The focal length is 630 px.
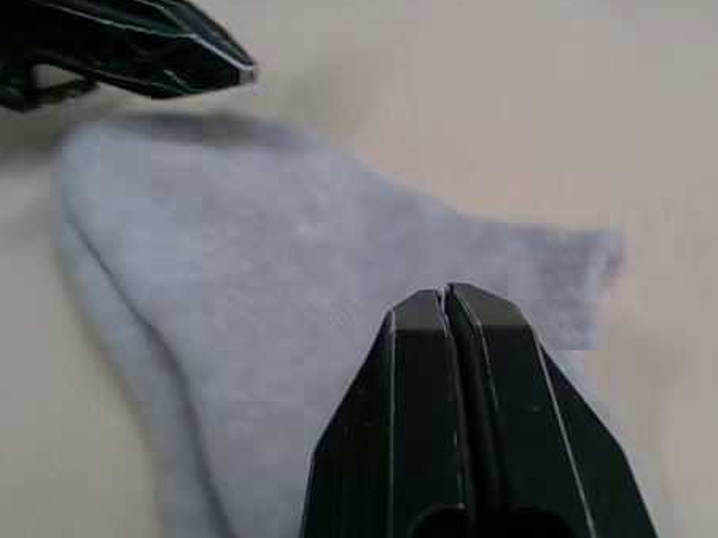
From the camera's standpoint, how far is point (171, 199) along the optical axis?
17.6cm

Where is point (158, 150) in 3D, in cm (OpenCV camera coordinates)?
(-6.1, -3.6, 19.5)

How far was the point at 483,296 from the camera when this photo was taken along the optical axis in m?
0.087

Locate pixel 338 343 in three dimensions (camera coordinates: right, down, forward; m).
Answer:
(-0.004, 0.015, 0.126)

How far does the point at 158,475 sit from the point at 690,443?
0.099m

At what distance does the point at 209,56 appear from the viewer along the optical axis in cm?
18.9

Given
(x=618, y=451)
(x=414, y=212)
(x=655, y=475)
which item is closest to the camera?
(x=618, y=451)

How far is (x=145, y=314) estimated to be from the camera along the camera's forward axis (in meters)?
0.141

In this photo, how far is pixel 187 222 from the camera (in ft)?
0.550

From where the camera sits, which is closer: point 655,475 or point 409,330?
point 409,330

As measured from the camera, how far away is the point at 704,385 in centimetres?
12.2

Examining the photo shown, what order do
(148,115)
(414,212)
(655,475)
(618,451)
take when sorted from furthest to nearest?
(148,115), (414,212), (655,475), (618,451)

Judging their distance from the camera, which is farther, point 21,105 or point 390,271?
point 21,105

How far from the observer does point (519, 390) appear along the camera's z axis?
0.065 metres

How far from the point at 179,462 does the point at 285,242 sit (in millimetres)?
60

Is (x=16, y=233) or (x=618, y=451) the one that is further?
(x=16, y=233)

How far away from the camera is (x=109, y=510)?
112 mm

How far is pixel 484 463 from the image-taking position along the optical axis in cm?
6.0

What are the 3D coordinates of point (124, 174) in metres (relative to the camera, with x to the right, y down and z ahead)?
(-0.067, -0.027, 0.185)

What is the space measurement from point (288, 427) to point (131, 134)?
12.9 centimetres

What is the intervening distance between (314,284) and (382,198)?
38mm
